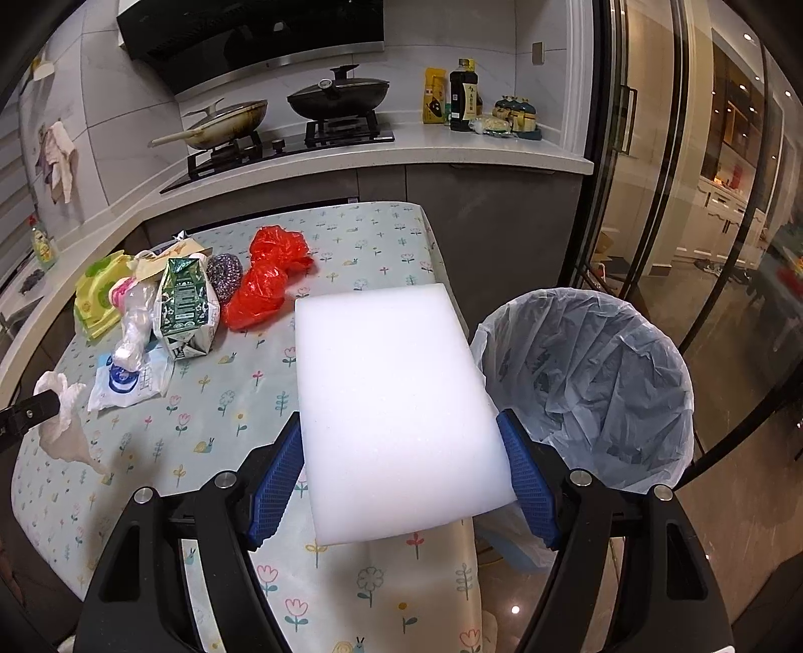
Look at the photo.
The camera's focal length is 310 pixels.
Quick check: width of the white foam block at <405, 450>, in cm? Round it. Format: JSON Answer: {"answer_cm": 7}
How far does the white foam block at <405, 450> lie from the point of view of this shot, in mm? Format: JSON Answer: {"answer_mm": 98}
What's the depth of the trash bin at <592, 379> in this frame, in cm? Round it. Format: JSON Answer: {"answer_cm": 38}
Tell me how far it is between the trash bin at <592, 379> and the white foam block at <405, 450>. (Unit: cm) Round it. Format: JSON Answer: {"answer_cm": 38}
